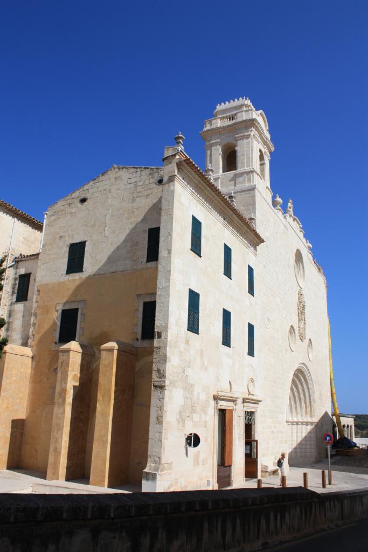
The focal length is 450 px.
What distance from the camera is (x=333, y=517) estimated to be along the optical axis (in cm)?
946

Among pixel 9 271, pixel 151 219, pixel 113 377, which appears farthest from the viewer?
pixel 9 271

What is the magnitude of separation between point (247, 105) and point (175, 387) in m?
17.9

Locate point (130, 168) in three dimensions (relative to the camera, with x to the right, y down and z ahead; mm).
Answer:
(-2118, -4246, 18031)

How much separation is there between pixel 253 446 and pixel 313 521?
10262 mm

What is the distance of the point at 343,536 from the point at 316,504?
71 centimetres

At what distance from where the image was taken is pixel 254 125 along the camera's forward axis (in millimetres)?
24547

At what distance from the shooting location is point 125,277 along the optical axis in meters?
16.4

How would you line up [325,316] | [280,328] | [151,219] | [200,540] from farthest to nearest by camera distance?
[325,316], [280,328], [151,219], [200,540]

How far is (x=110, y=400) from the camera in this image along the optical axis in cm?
1376

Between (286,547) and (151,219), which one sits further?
(151,219)

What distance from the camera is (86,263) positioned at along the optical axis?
17.8 m

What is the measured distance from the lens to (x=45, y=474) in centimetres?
1541

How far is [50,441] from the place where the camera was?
49.4ft

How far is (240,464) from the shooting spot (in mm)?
17234

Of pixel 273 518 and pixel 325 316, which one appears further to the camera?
pixel 325 316

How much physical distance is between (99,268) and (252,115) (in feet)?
43.5

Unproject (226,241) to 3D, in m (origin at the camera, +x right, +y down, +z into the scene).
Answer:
(1.69, -1.36, 18.05)

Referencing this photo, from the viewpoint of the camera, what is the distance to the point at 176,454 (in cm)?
1296

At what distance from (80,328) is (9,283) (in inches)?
205

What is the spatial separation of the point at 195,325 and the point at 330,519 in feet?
22.6

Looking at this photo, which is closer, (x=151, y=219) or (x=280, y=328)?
(x=151, y=219)

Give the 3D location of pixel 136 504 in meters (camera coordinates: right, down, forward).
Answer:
(-0.50, 2.40, 4.77)
